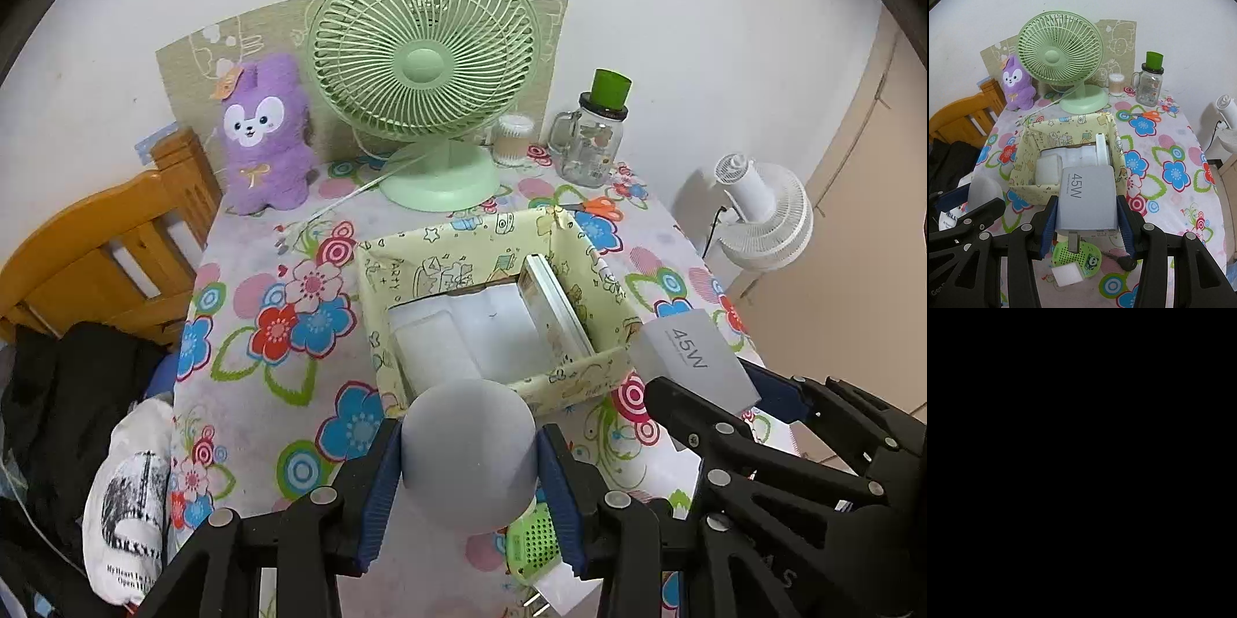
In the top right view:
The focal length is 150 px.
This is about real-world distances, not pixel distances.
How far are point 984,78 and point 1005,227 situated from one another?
0.61 meters

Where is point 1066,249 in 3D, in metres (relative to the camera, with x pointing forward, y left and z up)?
(0.228, 0.032, -0.175)

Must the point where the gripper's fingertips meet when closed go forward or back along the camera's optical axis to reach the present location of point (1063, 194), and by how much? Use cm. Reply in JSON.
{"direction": "back", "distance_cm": 1.9}

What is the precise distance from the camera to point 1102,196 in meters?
0.10

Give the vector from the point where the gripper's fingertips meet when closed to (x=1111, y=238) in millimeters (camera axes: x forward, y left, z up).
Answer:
(111, -48, -114)

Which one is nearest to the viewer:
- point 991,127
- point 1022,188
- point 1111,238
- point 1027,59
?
point 1022,188

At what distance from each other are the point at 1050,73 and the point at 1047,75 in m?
0.02

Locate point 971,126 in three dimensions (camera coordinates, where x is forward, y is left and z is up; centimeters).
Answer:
(67.0, 65.7, 17.2)

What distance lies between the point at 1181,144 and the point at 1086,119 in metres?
0.27

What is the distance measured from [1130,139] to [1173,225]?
0.782 ft

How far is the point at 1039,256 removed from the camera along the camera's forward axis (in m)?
0.06

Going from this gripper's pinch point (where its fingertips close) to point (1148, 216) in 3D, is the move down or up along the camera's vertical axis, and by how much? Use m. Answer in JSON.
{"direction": "down", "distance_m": 0.080}

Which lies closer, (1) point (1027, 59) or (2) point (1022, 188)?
(2) point (1022, 188)

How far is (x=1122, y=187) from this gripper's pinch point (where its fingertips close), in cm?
10.6

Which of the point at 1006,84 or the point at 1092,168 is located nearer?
the point at 1092,168

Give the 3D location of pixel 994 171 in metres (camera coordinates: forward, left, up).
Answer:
(0.364, 0.256, -0.047)

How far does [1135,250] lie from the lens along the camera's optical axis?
59 mm

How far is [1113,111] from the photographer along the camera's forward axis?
443 mm

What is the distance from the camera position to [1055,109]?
0.49 metres

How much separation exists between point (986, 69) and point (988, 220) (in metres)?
0.64

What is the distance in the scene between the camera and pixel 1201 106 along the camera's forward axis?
542 mm

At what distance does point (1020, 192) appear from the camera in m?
0.23

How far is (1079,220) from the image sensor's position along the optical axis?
3.65 inches

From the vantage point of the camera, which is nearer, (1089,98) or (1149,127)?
(1149,127)

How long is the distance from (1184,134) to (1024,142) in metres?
0.43

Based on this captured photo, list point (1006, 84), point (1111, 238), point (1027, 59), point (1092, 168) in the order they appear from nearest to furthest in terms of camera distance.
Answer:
point (1092, 168)
point (1111, 238)
point (1027, 59)
point (1006, 84)

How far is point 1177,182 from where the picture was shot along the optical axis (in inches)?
11.09
